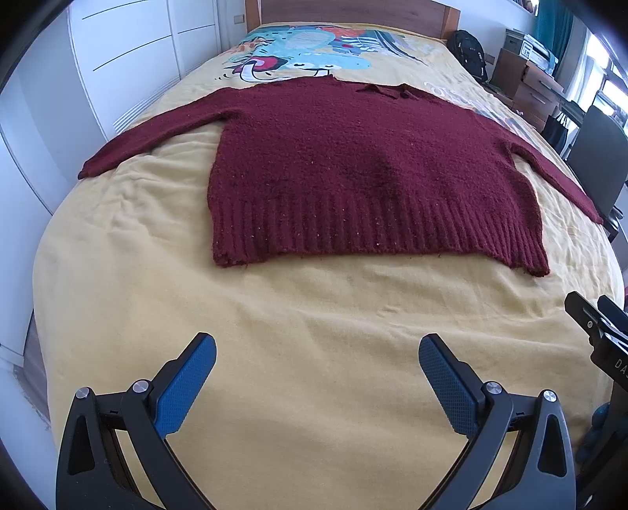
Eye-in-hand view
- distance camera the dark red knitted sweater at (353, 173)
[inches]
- approx. 10.4 in
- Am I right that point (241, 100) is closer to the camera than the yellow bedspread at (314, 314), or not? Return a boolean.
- false
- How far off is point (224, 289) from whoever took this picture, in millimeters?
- approx. 198 mm
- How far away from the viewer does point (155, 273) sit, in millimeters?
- approx. 201 mm
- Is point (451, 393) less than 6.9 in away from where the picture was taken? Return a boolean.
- true
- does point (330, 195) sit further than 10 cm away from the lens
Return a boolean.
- true
